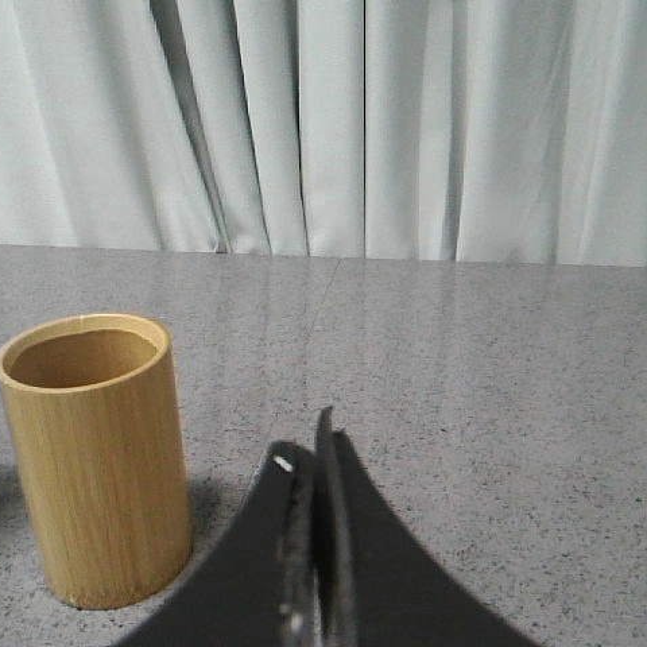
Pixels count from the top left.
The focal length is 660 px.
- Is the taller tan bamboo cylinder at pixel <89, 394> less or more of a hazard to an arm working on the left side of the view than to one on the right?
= more
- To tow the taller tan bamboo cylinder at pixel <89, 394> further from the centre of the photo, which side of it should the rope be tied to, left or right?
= left
